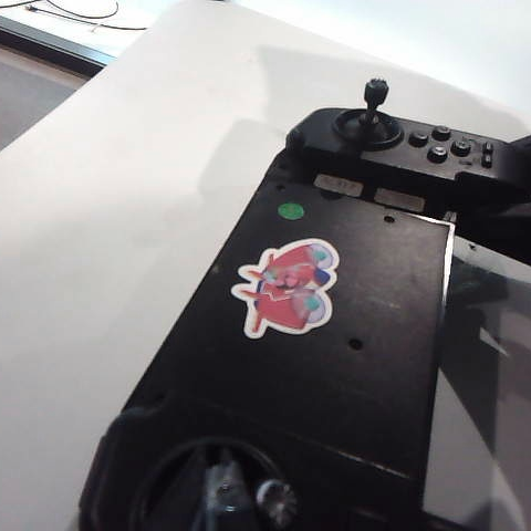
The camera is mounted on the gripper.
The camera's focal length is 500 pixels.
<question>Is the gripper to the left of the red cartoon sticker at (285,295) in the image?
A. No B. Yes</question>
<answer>B.</answer>
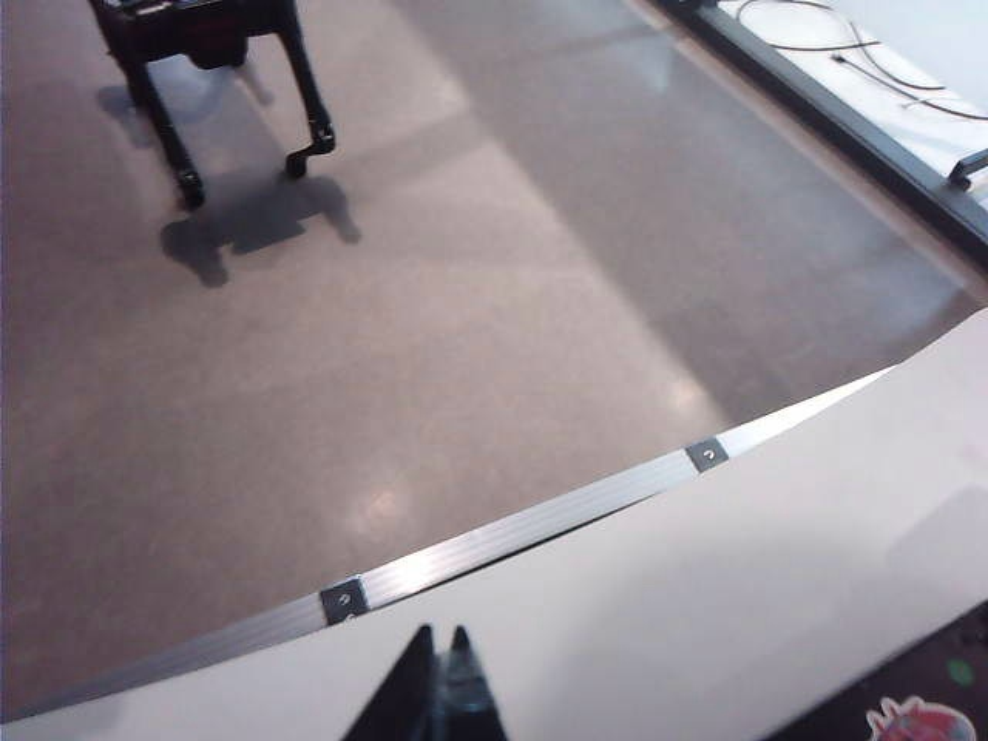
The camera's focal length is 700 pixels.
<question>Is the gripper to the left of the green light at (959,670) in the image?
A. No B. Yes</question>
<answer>B.</answer>
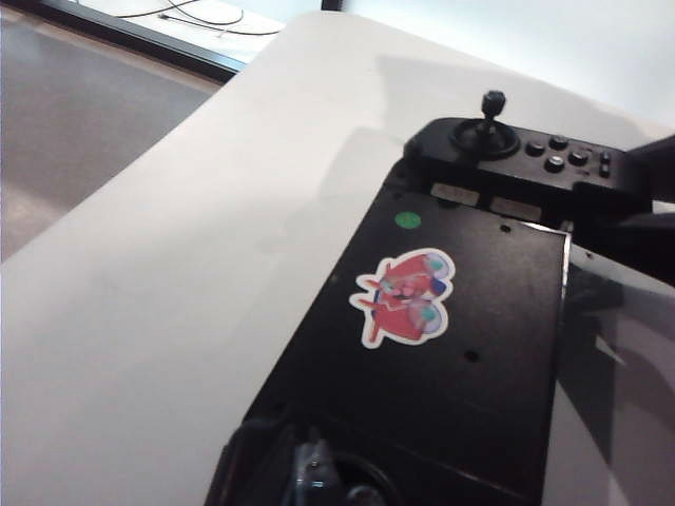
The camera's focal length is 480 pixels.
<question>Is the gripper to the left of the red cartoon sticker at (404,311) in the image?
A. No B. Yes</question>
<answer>B.</answer>
